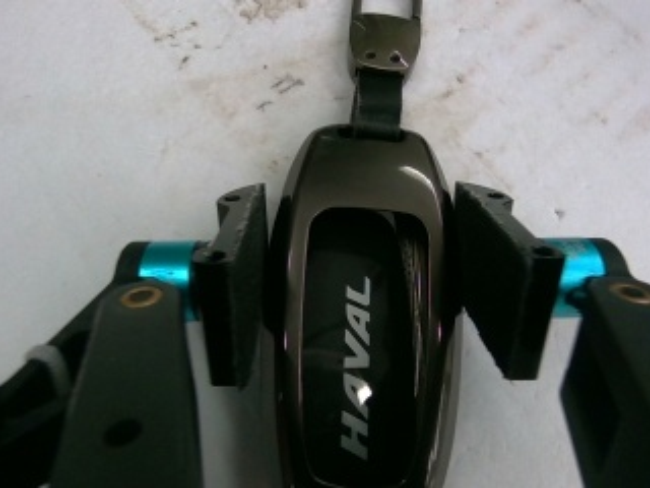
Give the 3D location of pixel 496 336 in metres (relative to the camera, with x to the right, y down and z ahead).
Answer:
(0.031, 0.017, 0.079)

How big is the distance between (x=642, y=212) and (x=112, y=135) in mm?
143

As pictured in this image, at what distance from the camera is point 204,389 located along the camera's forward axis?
0.092 metres

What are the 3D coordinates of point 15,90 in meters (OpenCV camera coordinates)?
(-0.085, -0.042, 0.120)

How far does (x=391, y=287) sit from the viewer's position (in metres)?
0.087

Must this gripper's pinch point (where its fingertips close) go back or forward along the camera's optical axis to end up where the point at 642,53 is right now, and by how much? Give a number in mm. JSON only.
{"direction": "forward", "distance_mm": 23}

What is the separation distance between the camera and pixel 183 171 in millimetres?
114

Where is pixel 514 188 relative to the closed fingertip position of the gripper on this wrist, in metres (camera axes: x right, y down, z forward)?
(0.042, -0.021, 0.005)

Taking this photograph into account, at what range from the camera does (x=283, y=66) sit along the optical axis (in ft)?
0.417

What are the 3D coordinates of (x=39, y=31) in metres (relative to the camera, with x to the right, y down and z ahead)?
(-0.083, -0.062, 0.127)

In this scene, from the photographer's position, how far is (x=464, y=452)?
0.096 meters

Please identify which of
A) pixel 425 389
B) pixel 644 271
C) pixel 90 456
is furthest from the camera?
pixel 644 271

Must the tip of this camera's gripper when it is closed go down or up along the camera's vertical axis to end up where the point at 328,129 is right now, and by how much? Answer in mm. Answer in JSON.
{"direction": "up", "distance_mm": 33}

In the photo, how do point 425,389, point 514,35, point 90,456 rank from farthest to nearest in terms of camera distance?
point 514,35, point 425,389, point 90,456

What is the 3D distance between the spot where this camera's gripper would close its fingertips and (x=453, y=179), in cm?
3.5

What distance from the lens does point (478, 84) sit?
129 mm

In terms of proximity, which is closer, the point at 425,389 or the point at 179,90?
the point at 425,389

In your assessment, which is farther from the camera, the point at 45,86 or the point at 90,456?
the point at 45,86

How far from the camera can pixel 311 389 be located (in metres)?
0.081

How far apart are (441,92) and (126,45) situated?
9.2 cm

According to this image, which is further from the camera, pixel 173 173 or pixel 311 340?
pixel 173 173

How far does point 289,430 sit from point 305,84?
0.091m

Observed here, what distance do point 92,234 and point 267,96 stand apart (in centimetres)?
5.9

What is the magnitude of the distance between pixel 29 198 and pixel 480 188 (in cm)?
10.8

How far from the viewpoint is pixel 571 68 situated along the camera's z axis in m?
0.132

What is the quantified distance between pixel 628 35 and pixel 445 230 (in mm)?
107

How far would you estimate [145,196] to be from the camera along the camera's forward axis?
4.40 inches
